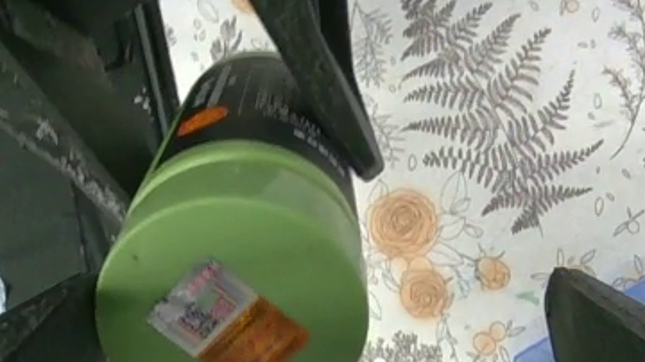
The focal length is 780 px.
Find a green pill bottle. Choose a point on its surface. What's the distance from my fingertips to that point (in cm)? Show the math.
Where the fingertips would meet: at (327, 285), depth ~ 14.9 cm
Green pill bottle: at (232, 284), depth ~ 13.5 cm
Forward = object depth - fingertip depth = 13.5 - 14.9 = -1.4 cm
Right of the fingertips ~ -1.7 cm
Down from the fingertips ~ -0.2 cm
Distance = sqrt(forward**2 + right**2 + down**2) = sqrt((-1.4)**2 + (-1.7)**2 + (-0.2)**2) = 2.2 cm
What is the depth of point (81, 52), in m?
0.21
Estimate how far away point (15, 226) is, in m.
0.49
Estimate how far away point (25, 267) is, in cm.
48.0
